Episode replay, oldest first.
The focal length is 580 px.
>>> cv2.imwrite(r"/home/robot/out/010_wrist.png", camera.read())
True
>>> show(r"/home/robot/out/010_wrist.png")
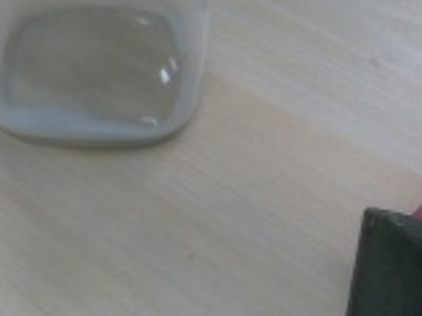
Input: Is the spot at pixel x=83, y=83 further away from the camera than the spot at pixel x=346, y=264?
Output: Yes
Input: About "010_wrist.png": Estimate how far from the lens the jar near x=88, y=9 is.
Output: 0.20 m
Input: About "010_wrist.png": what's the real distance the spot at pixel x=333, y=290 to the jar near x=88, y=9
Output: 0.12 m
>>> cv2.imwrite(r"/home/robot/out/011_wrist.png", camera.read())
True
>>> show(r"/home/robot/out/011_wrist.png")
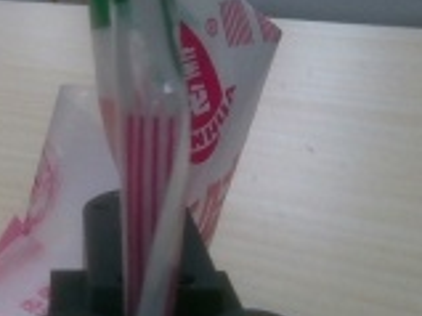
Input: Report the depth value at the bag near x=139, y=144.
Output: 0.08 m
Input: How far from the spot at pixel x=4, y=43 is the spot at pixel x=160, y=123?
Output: 0.43 m
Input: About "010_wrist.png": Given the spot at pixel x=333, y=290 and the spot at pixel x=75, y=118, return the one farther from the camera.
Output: The spot at pixel x=75, y=118
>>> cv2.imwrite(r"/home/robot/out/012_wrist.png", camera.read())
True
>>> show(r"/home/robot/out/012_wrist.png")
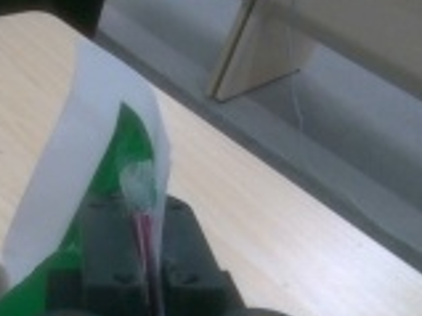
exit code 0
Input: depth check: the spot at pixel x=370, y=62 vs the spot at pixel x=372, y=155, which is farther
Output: The spot at pixel x=372, y=155
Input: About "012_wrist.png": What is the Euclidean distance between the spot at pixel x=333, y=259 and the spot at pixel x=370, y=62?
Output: 1.33 m
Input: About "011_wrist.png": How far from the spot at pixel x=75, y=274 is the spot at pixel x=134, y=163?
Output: 0.02 m
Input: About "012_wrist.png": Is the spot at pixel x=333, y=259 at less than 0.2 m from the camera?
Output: No
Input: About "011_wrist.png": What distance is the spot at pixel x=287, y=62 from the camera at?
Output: 0.42 m
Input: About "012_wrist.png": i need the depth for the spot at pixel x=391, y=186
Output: 1.98 m
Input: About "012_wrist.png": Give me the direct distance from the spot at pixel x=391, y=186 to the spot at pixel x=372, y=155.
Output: 0.16 m
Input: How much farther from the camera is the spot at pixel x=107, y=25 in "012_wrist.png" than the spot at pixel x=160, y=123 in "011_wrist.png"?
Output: 2.09 m
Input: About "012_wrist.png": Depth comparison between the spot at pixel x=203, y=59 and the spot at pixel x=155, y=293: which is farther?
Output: The spot at pixel x=203, y=59
